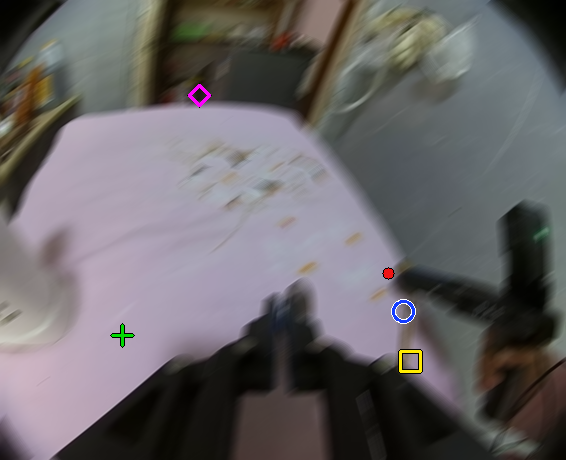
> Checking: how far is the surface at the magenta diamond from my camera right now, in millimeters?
The estimated depth of the surface at the magenta diamond from the camera is 1263 millimetres.
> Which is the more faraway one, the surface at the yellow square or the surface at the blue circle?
Of the surface at the yellow square and the surface at the blue circle, the one farther from the camera is the surface at the blue circle.
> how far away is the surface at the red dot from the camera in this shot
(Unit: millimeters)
The surface at the red dot appears at a camera distance of 211 millimetres.
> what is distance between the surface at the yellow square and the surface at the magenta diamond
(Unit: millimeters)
The distance separating the surface at the yellow square and the surface at the magenta diamond is roughly 1815 millimetres.
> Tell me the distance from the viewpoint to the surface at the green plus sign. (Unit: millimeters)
Looking through the camera, the surface at the green plus sign is about 111 millimetres away.
